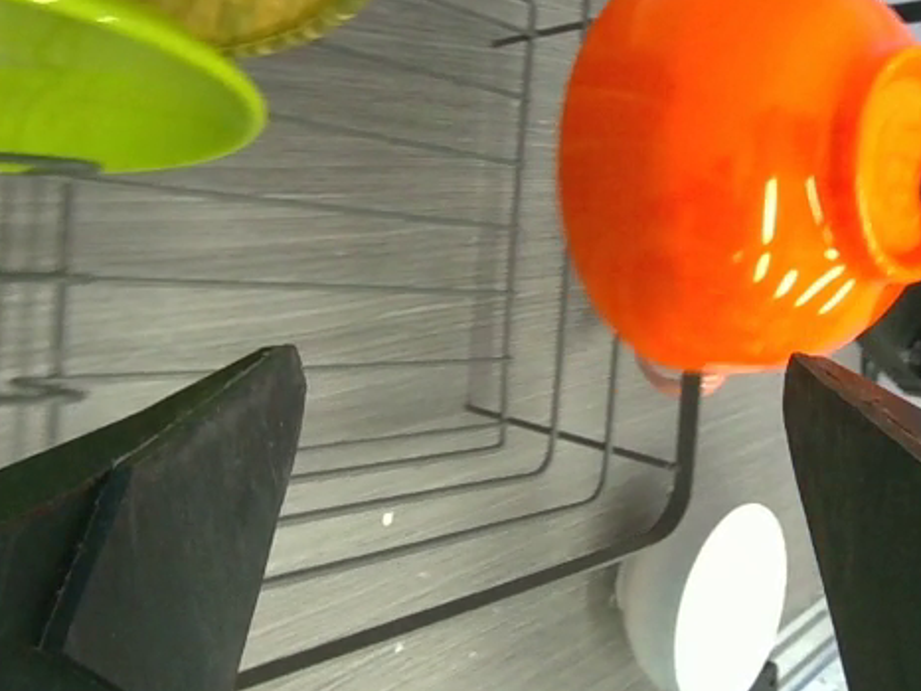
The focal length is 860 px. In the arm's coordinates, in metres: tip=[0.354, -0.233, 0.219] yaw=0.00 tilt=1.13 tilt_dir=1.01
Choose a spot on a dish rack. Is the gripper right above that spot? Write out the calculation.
Dish rack: pixel (64, 208)
Going straight down, the gripper lands at: (96, 320)
Gap right in the picture ~ -0.010 m
Gap up in the picture ~ 0.036 m
Picture right, in the arm's axes = (cos(yaw), sin(yaw)) = (cos(0.00), sin(0.00)) = (1.000, 0.000)
Picture up, in the arm's axes = (-sin(yaw), cos(yaw)) = (0.000, 1.000)
Move = gap right * picture right + gap up * picture up = -0.010 * (1.000, 0.000) + 0.036 * (0.000, 1.000) = (-0.010, 0.036) m
Goal = tip + move = (0.354, -0.233) + (-0.010, 0.036) = (0.344, -0.197) m
Length of the move = sqrt((-0.010)**2 + 0.036**2) = 0.037 m
Lined up (within 0.02 m)? 0.037 >= 0.02, so no
